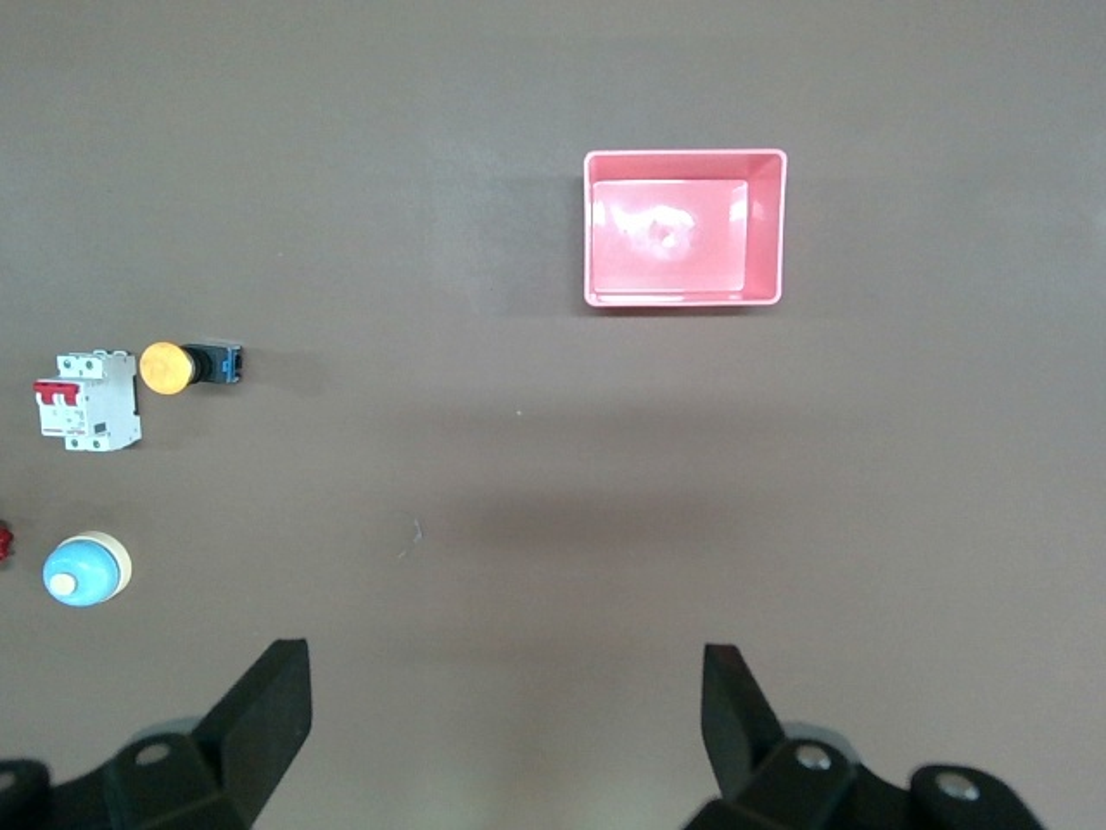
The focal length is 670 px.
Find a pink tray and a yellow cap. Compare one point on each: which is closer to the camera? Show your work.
Pink tray: pixel (685, 223), depth ≈ 54.3 cm
Yellow cap: pixel (166, 367), depth ≈ 48.9 cm
Depths: 48.9 < 54.3
Closer: yellow cap
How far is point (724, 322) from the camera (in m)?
0.560
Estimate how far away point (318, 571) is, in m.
0.599
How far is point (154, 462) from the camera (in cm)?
58.2
